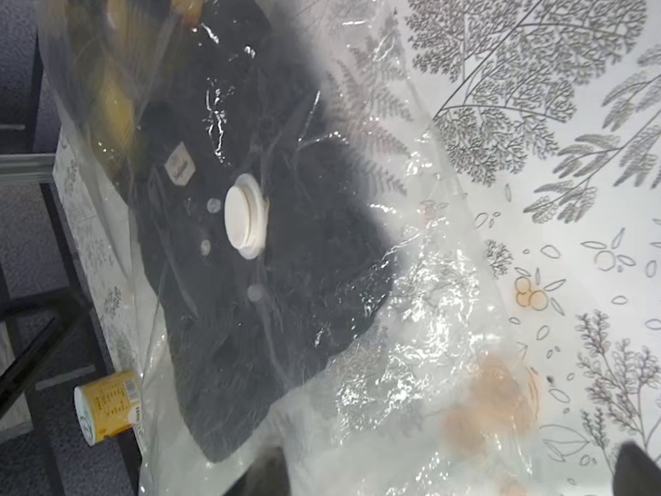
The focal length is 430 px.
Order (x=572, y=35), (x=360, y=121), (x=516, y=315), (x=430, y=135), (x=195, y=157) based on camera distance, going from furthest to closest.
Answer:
(x=195, y=157) → (x=360, y=121) → (x=430, y=135) → (x=516, y=315) → (x=572, y=35)

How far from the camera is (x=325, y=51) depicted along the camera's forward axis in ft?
0.875

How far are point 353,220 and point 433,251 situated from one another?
6.0 centimetres

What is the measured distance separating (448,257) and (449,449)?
10.6 cm

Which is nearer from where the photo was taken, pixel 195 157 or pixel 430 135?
pixel 430 135

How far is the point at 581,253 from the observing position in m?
0.163

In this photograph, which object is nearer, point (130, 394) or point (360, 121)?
point (360, 121)

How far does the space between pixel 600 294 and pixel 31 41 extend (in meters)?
0.773

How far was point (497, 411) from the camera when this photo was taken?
0.213 m

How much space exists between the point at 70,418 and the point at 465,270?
0.773 meters

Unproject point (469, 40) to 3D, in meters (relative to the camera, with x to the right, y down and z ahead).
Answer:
(0.064, -0.090, 0.187)

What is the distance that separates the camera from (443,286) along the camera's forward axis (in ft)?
0.744

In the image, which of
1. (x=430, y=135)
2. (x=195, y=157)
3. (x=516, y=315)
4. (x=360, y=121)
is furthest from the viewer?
(x=195, y=157)

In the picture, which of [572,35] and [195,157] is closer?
[572,35]

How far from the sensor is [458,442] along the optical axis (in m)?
0.239

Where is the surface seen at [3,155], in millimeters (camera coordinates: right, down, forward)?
(-512, -146, 866)

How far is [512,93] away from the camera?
0.175m

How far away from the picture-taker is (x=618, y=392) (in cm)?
16.1

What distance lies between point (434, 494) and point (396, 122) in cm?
20.6

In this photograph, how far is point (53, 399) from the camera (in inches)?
31.58

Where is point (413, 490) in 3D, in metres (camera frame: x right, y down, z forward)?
(0.054, 0.142, 0.277)

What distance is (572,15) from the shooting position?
0.149 m

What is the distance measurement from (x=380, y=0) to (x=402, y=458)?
0.254m
